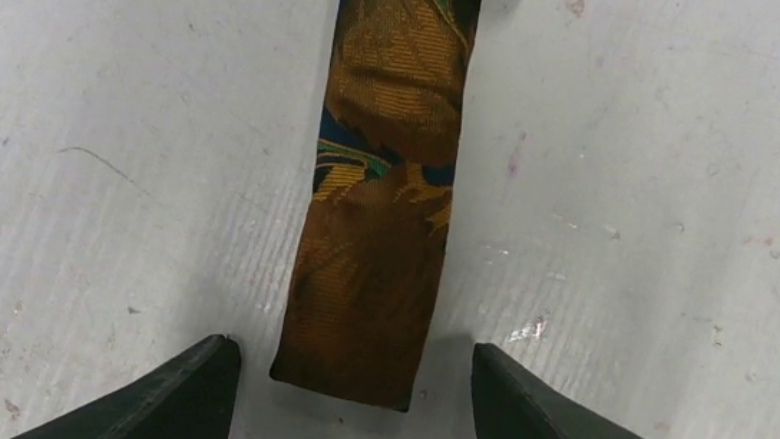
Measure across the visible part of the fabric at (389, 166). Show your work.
True size ≈ 3.0 cm
Endpoints: (318, 154), (452, 177)
Apparent size = √((452 − 318)² + (177 − 154)²) = 136 px
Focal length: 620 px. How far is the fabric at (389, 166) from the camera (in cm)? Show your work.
Depth = focal length × true size ÷ apparent size = 620 × 3.0 ÷ 136 = 13.7 cm
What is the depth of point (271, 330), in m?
0.154
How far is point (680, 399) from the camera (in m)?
0.157
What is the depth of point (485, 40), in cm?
15.6
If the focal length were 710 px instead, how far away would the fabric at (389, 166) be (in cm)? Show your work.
Depth = focal length × true size ÷ apparent size = 710 × 3.0 ÷ 136 = 15.7 cm
